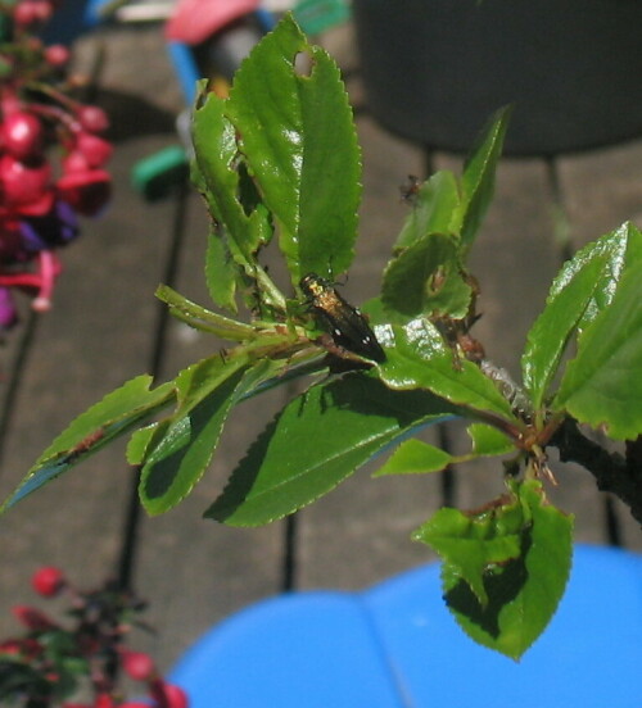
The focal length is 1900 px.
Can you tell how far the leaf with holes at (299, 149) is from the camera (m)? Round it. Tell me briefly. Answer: I'd say 0.24 metres.
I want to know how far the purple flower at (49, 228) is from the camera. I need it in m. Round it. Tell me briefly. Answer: Around 0.41 metres.
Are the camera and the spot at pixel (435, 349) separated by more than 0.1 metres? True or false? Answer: True
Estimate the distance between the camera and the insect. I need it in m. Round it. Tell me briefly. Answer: It's 0.24 metres away.
